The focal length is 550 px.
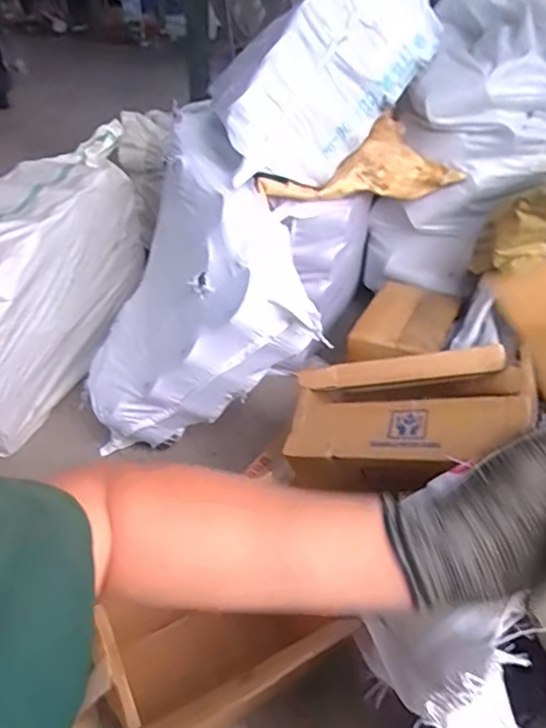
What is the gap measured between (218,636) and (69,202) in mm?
983

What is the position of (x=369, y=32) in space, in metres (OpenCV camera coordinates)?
(0.190, -0.672, 1.183)

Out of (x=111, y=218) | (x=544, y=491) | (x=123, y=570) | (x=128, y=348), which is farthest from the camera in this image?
(x=111, y=218)

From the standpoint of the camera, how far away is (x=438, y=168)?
1.360 m

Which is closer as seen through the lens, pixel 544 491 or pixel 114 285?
pixel 544 491

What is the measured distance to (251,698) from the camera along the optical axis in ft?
2.532

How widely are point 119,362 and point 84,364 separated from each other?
311 mm

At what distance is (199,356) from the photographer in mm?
1000

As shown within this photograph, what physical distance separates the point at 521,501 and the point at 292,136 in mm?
1067

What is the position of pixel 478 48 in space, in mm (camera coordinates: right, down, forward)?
(475, -737, 1386)

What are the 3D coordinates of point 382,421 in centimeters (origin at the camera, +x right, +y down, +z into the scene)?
(17.4, 9.5, 90.2)

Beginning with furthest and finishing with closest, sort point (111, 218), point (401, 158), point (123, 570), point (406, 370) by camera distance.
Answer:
point (111, 218)
point (401, 158)
point (406, 370)
point (123, 570)

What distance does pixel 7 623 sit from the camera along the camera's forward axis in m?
0.198

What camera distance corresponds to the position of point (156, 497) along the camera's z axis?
0.367m

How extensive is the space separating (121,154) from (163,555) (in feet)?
5.550

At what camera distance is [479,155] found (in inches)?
54.23

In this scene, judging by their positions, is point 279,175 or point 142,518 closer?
point 142,518

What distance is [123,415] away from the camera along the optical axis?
113.4 cm

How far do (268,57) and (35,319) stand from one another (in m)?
0.729

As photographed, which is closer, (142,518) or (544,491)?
(544,491)

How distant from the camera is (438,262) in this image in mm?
1522

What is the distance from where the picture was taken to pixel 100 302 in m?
1.455

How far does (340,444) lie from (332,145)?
710mm
